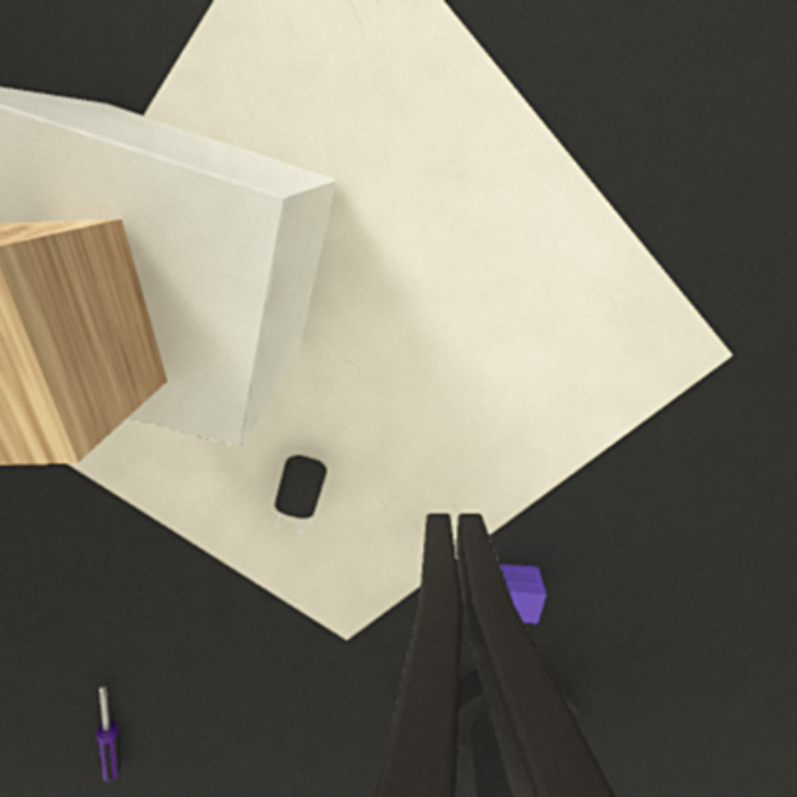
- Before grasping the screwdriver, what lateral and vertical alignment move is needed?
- Left: 9.2 inches; down: 13.1 inches
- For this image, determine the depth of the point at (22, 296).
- 3.8 inches
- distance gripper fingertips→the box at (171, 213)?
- 4.3 inches
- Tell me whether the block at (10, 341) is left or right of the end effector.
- Left
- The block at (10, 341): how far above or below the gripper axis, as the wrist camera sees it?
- Up: 1.3 inches
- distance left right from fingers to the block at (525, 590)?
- Right: 2.4 inches
